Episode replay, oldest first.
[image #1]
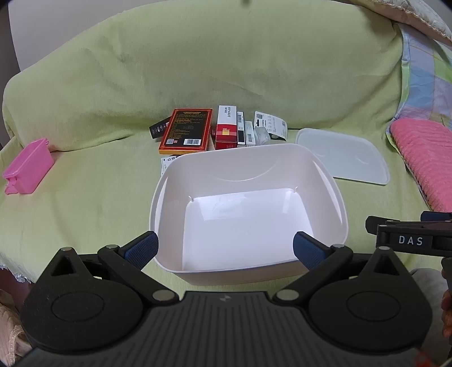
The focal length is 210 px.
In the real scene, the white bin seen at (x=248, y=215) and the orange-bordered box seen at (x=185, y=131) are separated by 0.26 m, point to point.
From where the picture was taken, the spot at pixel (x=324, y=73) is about 0.51 m away.
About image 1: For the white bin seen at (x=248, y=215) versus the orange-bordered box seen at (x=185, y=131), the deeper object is the orange-bordered box.
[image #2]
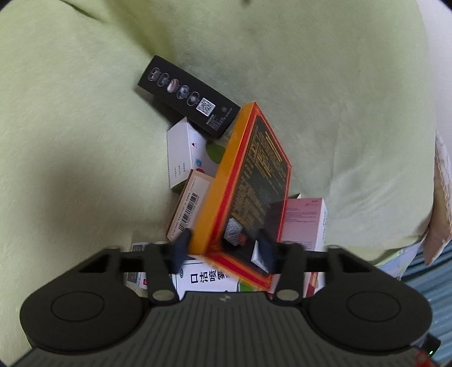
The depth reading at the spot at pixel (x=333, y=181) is 0.35 m.
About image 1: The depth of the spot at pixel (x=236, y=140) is 0.46 m.
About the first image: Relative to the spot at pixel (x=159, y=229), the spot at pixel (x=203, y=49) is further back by 0.20 m.
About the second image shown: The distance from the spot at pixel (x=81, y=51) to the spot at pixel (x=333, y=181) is 0.44 m.
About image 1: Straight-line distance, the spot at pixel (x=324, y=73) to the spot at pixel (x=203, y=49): 0.35 m.
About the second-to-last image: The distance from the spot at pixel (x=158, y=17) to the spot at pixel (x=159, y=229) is 0.58 m.
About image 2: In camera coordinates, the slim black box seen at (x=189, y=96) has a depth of 0.21 m.
